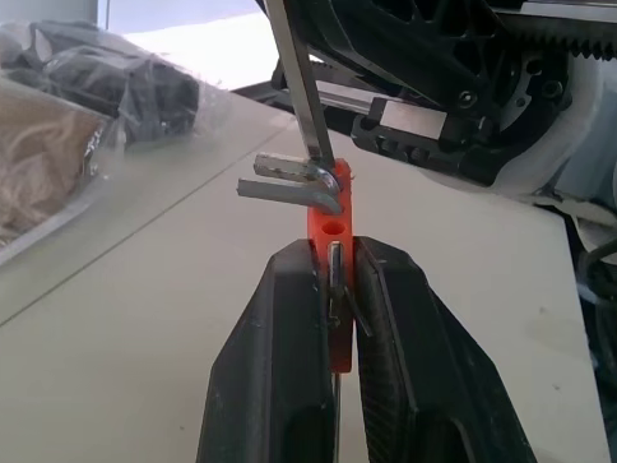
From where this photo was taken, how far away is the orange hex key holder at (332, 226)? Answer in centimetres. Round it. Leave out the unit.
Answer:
9
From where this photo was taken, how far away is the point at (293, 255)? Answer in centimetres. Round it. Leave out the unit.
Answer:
8
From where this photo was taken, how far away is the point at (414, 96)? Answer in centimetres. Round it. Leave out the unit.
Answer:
12
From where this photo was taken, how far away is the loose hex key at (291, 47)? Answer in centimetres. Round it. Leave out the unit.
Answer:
8
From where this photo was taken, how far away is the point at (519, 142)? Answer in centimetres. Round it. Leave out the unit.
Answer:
13
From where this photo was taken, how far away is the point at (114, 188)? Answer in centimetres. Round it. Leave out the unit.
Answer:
45
